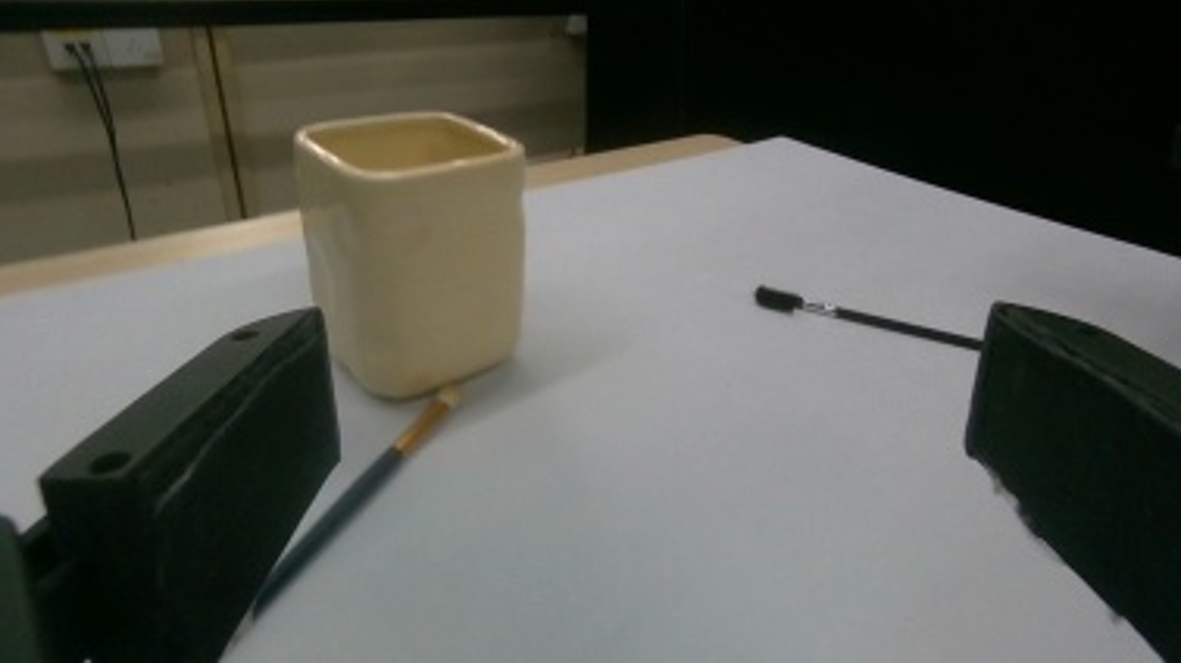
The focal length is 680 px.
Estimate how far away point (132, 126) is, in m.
1.28
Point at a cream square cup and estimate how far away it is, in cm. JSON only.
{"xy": [410, 245], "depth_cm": 27.0}
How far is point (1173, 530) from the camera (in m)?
0.06
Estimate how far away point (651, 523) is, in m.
0.26
